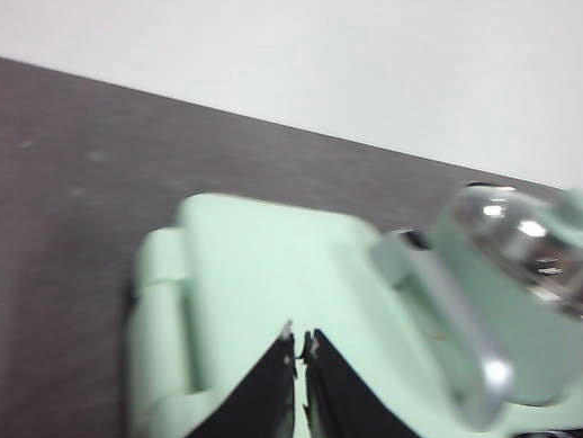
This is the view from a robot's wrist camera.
### What is the remaining forward travel for the fingers to reach the lid?
Options: 14 cm | 23 cm
23 cm

### Would you say the lid is left or right of the gripper?
Options: right | left
right

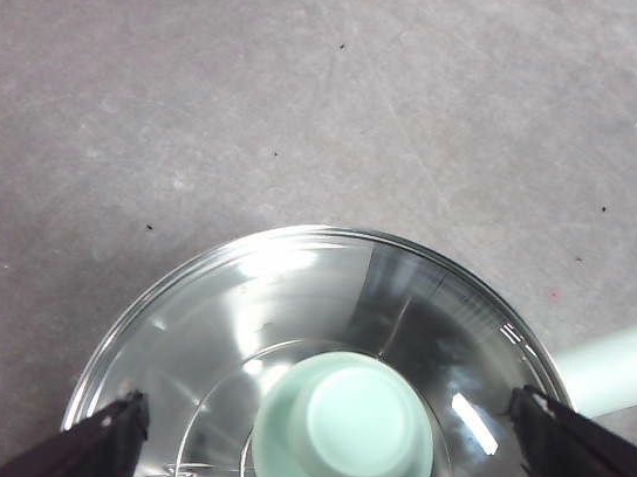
### What is the remaining forward travel for the fingers to reach the lid seen at (x=274, y=299)?
Options: 6 cm | 4 cm | 8 cm
8 cm

### Would you say the lid seen at (x=274, y=299) is left or right of the gripper?
Options: right | left
left

